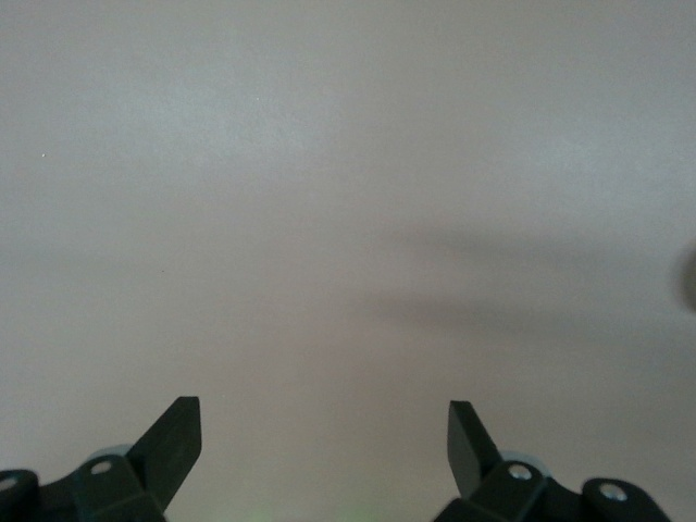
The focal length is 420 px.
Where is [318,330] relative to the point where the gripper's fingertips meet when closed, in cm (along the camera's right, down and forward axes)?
(-3.5, 2.5, 41.1)

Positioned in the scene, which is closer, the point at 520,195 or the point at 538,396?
the point at 520,195

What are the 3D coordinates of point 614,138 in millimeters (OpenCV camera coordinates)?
(331, -159, 524)

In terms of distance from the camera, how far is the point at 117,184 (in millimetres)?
542

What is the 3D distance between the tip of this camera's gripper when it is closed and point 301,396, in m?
0.45

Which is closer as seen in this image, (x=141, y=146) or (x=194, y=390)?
(x=141, y=146)

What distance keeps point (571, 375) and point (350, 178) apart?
0.41 m

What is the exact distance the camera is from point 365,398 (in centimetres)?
59.4

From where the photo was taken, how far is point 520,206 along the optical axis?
21.31 inches

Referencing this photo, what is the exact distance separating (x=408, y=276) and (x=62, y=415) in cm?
53.6

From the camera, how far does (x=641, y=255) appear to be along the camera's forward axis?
0.55m

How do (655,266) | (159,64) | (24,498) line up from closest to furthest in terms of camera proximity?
1. (24,498)
2. (159,64)
3. (655,266)

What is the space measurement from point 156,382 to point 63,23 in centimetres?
47.2

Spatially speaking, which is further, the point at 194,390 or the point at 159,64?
the point at 194,390

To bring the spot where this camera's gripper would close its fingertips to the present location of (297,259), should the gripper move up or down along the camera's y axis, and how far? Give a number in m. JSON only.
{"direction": "up", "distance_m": 0.071}

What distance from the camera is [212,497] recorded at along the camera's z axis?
627 millimetres

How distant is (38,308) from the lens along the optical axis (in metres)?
0.57

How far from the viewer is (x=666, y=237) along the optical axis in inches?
21.49

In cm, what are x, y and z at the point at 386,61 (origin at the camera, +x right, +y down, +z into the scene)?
(4.3, -24.9, 51.0)

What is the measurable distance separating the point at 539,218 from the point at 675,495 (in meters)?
0.46

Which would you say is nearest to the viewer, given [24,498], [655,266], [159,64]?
[24,498]

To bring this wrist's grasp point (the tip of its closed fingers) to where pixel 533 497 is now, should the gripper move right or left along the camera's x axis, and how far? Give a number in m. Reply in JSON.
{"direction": "right", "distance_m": 0.053}

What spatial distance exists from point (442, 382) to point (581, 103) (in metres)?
0.40

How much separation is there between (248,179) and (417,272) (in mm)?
250

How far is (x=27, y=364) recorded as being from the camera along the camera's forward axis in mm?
590

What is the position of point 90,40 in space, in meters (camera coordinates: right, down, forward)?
(-0.318, -0.275, 0.510)

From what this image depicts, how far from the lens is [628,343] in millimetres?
573
